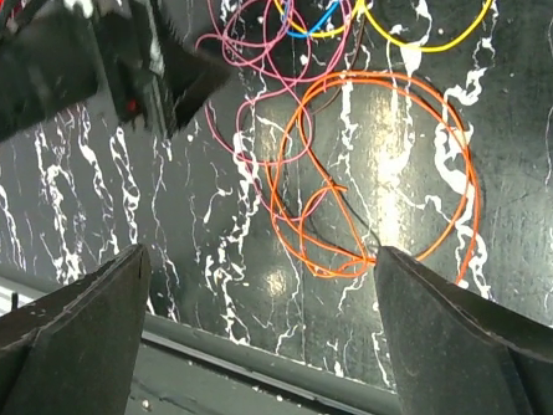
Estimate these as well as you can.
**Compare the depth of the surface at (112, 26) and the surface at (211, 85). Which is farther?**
The surface at (211, 85)

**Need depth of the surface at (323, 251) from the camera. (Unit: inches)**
~15.3 in

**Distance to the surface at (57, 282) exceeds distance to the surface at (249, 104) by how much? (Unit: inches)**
~9.5 in

